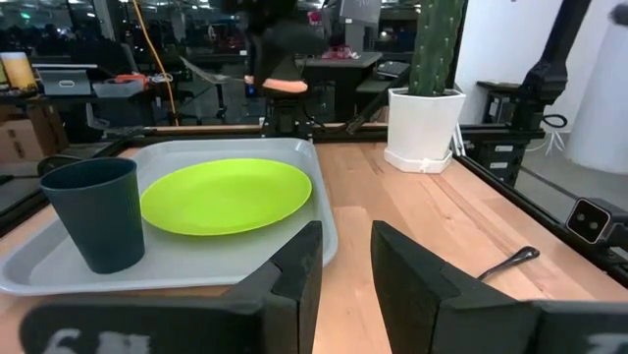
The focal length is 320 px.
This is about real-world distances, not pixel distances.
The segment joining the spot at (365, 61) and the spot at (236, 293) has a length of 1270 millimetres.
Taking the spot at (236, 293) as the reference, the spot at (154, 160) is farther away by 573 millimetres.
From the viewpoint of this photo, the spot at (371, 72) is 1241 millimetres away.
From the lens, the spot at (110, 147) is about 672 millimetres away.
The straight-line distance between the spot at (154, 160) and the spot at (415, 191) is 504 millimetres.
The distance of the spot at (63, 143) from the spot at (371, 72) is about 2799 millimetres.
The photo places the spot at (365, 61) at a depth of 1221 millimetres.
